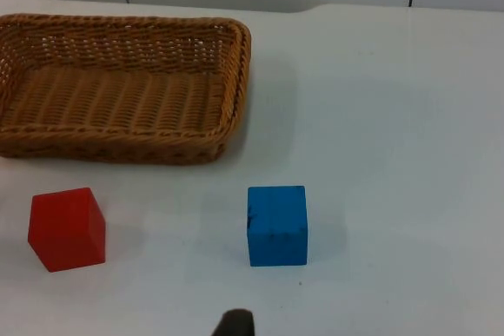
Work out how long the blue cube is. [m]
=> Roughly 0.069 m at its longest.
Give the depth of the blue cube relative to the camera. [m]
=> I'd say 0.422 m.
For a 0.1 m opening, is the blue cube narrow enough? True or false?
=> True.
